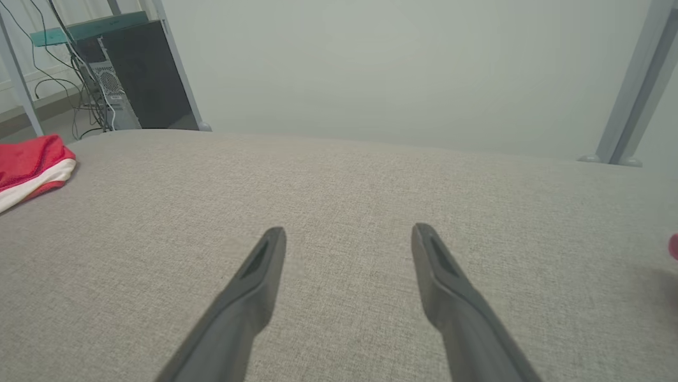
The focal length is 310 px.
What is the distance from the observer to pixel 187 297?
0.214 m

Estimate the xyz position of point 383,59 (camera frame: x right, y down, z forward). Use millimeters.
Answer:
(89, -267, 651)

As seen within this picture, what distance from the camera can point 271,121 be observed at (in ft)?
2.764

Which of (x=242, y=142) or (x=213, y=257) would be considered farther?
(x=242, y=142)

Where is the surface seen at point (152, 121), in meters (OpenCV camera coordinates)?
(-0.935, -0.346, 1.603)

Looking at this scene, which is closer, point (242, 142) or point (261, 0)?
point (242, 142)

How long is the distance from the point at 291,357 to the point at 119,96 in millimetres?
1689

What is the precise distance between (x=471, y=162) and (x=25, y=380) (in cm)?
41.3

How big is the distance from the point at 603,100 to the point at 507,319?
573mm

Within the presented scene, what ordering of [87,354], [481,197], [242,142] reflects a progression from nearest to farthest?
1. [87,354]
2. [481,197]
3. [242,142]

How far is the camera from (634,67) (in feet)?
1.658

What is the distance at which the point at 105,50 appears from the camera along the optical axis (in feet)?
4.338

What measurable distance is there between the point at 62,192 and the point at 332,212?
0.327m

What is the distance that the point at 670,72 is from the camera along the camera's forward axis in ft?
1.603

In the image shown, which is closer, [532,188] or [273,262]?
[273,262]

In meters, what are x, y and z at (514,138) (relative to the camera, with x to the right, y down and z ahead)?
(0.356, -0.107, 0.637)

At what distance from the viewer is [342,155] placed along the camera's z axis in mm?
388

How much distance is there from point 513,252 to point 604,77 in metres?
0.511

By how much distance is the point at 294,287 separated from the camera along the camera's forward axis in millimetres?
212

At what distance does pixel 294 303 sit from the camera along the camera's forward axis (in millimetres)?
201

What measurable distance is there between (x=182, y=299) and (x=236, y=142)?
0.283 meters

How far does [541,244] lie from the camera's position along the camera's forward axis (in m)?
0.226

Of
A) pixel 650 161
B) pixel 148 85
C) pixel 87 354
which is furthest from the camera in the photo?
pixel 148 85
